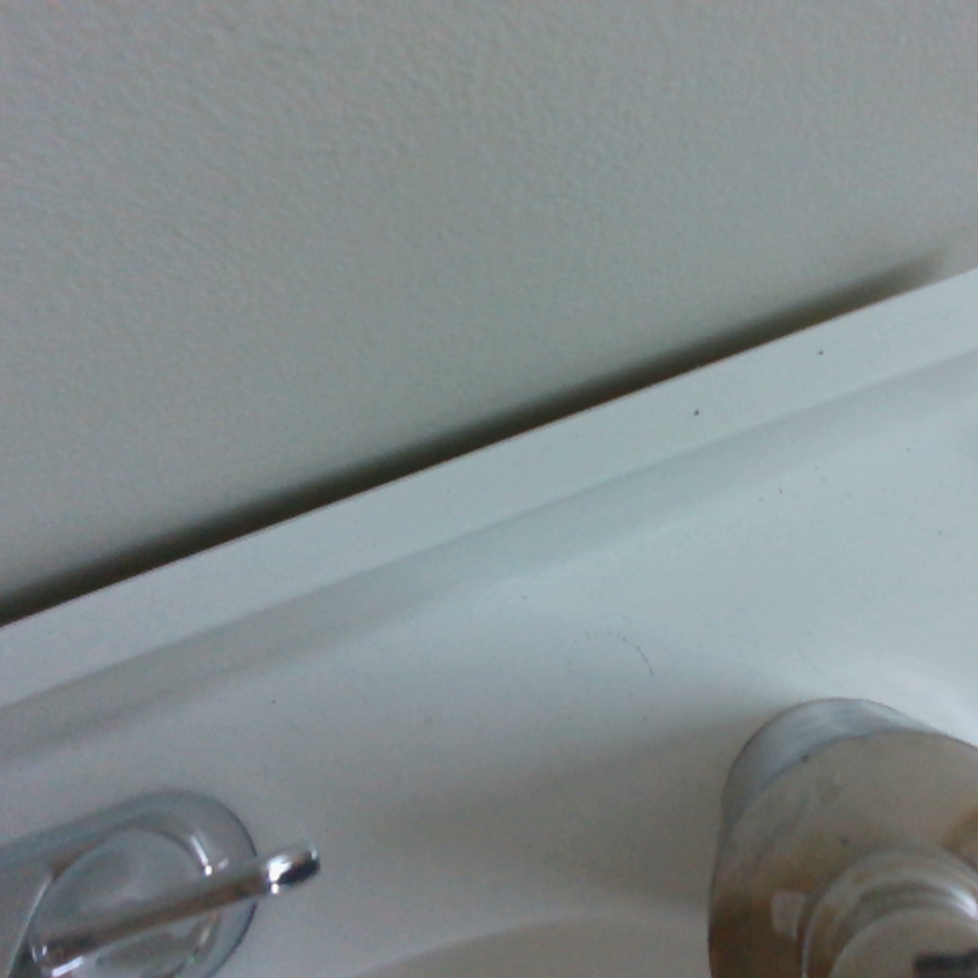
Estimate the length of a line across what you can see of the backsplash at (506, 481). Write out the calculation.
Actual size ≈ 1.7 cm
Edge pixels: (493, 444), (518, 513)
Apparent size = √((518 − 493)² + (513 − 444)²) = 73 px
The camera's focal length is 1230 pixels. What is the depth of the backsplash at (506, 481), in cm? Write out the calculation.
Distance = focal length × actual size ÷ apparent size = 1230 × 1.7 ÷ 73 = 28.6 cm
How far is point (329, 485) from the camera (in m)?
0.296
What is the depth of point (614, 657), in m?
0.327
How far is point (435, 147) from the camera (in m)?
0.166
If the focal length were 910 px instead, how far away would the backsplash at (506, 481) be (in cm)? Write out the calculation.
Distance = focal length × actual size ÷ apparent size = 910 × 1.7 ÷ 73 = 21.2 cm
